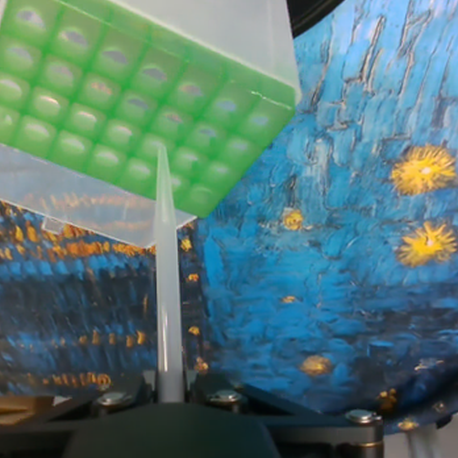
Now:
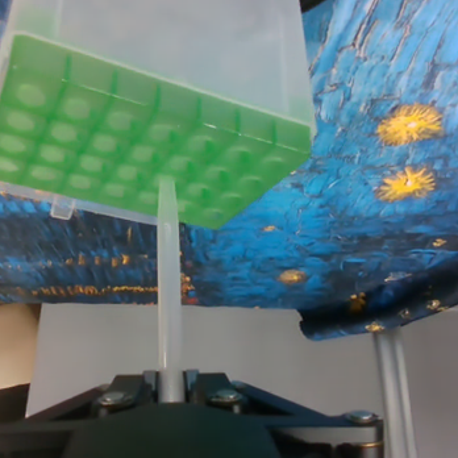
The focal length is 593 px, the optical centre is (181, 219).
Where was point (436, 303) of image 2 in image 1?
out of view
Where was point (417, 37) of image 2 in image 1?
[422, 67]
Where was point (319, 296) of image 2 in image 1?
[346, 393]
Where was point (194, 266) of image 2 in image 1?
[211, 348]
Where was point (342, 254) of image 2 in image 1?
[368, 335]
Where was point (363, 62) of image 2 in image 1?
[372, 97]
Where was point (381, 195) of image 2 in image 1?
[402, 257]
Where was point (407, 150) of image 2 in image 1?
[423, 201]
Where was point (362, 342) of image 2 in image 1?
[396, 449]
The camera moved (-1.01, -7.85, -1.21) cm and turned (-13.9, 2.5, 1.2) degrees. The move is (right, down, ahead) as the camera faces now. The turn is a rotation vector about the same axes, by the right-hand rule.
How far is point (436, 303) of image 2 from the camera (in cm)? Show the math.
In image 1: out of view, so can't triangulate
Estimated depth ≈ 69.7 cm
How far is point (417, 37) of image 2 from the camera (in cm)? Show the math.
In image 1: (422, 67)
Lens distortion: small
With the camera's turn undone = (422, 67) rotated by (13.9, -2.5, -1.2) degrees = (409, -101)
Disparity in y = -101 − 37 = -138 px
Pixels from centre = -101 − 219 = -320 px
Depth = (focal length × move down − pixels from centre × move ahead) / disparity = (593 × (-7.85) − (-320) × (-1.21)) / (-138) = (-4655.05 − 387.2) / (-138) = -5042.25 / (-138) = 36.5 cm
